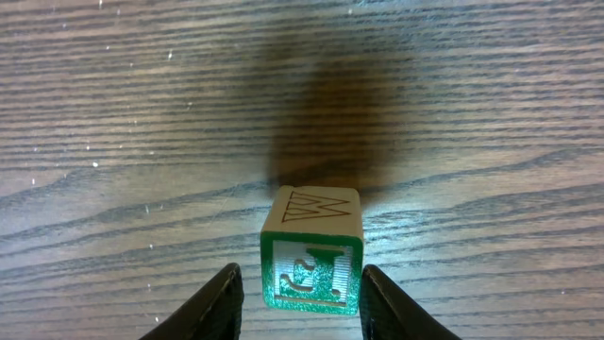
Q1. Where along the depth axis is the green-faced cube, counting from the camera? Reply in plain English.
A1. 8.7 centimetres.

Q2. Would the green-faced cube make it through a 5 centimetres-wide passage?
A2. Yep.

